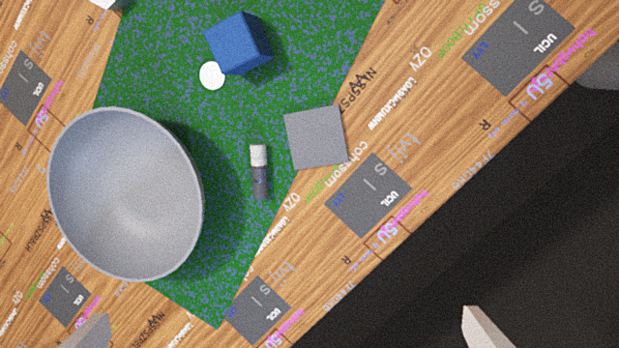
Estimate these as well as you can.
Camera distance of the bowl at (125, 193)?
about 17.7in
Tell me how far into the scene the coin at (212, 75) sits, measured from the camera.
about 15.7in
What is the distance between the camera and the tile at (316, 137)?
about 15.1in
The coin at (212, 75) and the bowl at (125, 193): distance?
about 6.2in
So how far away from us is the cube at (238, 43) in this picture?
about 13.8in
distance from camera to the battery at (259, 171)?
about 15.5in
